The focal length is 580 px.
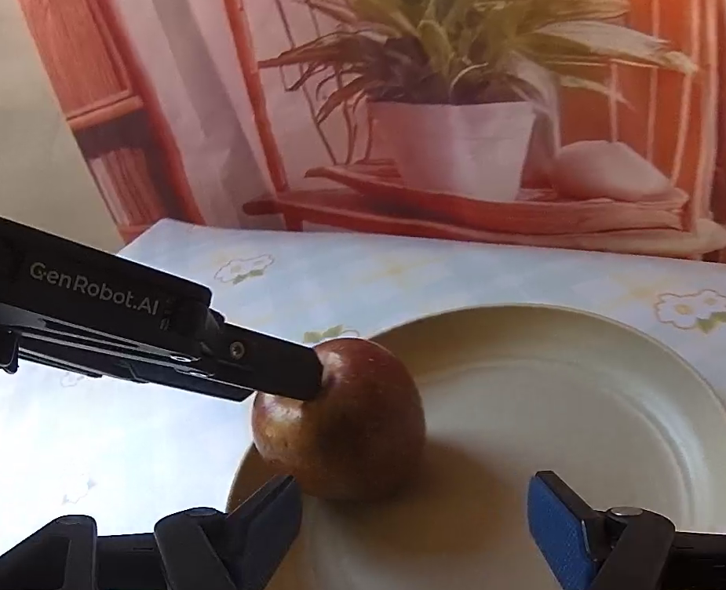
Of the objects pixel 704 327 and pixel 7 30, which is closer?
pixel 704 327

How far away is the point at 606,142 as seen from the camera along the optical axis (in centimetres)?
39.7

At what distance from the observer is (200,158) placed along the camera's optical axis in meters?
0.618

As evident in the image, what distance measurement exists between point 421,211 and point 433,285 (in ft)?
0.589

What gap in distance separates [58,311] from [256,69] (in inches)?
16.75

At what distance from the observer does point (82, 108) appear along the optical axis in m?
0.653

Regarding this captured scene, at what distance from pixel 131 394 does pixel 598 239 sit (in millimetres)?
369

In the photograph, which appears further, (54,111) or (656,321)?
(54,111)

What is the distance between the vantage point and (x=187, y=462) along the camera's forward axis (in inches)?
11.55

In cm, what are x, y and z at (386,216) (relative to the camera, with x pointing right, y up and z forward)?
(2.2, 7.4, 55.1)

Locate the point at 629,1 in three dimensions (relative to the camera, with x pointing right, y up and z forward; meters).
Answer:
(0.170, 0.199, 0.325)

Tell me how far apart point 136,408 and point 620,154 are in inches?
14.89

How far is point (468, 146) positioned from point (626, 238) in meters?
0.148

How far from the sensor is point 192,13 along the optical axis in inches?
19.72

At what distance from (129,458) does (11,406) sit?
0.535ft

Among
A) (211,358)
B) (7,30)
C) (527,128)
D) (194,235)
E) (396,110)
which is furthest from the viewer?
(7,30)

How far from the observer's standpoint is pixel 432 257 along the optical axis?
38.9 centimetres

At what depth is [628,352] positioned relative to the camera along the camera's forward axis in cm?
24.0

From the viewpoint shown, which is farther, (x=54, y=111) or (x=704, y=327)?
(x=54, y=111)

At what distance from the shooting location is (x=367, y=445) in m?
0.212

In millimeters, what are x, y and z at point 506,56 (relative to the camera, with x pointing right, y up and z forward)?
(101, 176, 393)

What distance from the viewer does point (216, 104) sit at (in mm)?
564

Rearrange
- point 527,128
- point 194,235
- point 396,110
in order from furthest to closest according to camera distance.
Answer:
1. point 194,235
2. point 396,110
3. point 527,128
